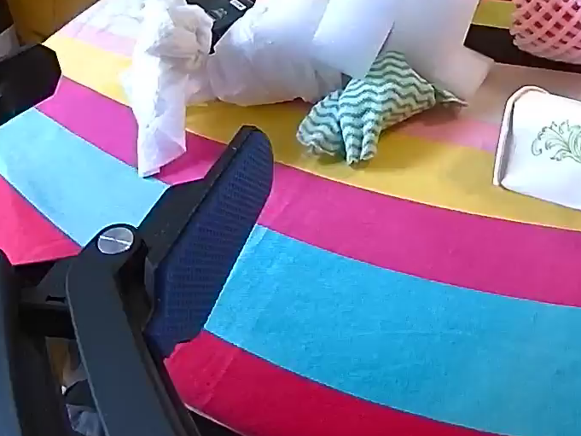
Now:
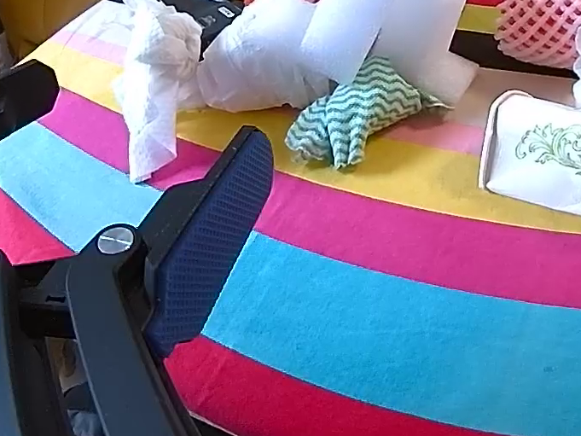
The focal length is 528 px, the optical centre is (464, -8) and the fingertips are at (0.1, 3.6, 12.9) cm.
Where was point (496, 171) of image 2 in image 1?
[511, 168]
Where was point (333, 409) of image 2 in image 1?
[341, 409]
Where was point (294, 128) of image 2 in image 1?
[306, 122]
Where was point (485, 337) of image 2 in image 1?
[496, 339]
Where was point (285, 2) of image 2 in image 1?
out of view
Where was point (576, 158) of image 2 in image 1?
out of view
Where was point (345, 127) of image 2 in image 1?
[357, 122]
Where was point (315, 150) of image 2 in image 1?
[326, 145]
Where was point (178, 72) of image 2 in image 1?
[188, 66]
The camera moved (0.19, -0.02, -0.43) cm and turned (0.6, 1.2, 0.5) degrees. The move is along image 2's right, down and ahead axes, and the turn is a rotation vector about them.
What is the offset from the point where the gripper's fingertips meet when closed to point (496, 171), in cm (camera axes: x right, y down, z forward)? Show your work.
In image 1: (511, 168)
Lens distortion: small
Without the rotation = (511, 168) rotated by (-0.6, -1.2, -0.5) degrees = (502, 173)
Parallax in x = 502 - 496 = 6 px, too small to triangulate
Depth by eye ≈ 26.1 cm
Right of the camera ≈ 1.6 cm
Down from the camera ≈ 9.3 cm
From the fingertips = (right, down, depth) - fingertips = (1.6, 9.3, 26.1) - (0.1, 3.6, 12.9) = (1.5, 5.7, 13.2) cm
Between the fingers? no
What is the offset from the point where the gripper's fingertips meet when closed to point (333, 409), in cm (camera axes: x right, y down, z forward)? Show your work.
In image 1: (341, 409)
Lens distortion: large, but it has little effect on this depth
Without the rotation = (341, 409) rotated by (-0.6, -1.2, -0.5) degrees = (332, 421)
Parallax in y = 421 - 409 = 12 px
Pixels from centre = 421 - (-8) = 429 px
Depth = (focal length * move down - pixels from centre * move ahead) / parallax = (528 * (-0.02) - 429 * (-0.43)) / 12 = (-10.56 - (-184.47)) / 12 = 173.91 / 12 = 14.5 cm
Right of the camera ≈ -4.8 cm
Down from the camera ≈ 15.4 cm
From the fingertips = (right, down, depth) - fingertips = (-4.8, 15.4, 14.5) - (0.1, 3.6, 12.9) = (-4.9, 11.8, 1.6) cm
Between the fingers? no
